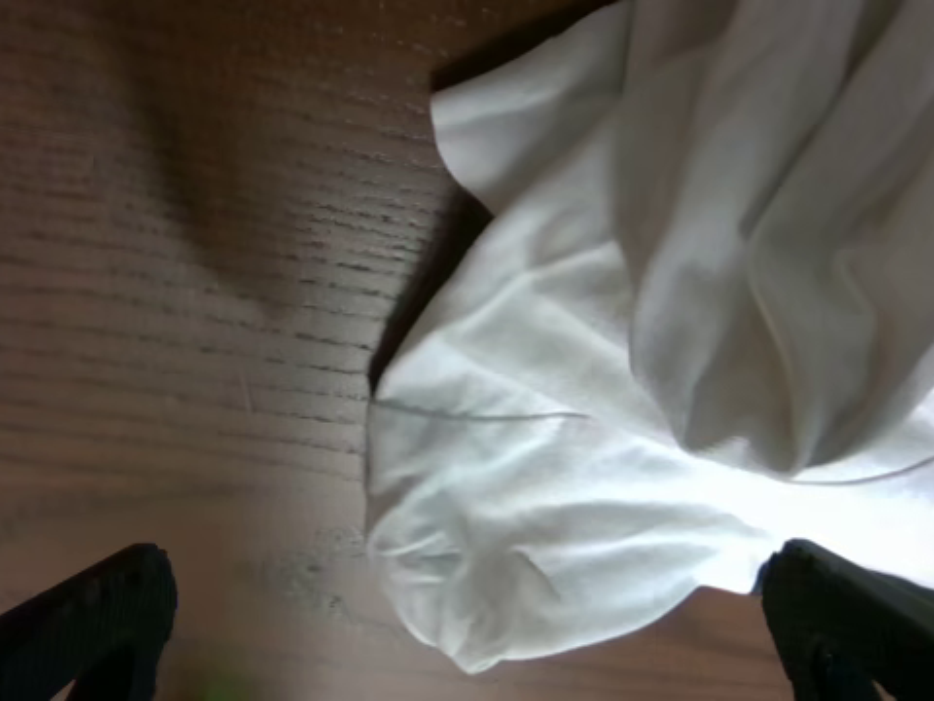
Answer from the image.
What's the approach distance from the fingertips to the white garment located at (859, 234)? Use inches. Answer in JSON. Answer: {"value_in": 1}
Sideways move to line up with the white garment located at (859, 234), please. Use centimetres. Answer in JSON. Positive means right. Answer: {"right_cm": 6}
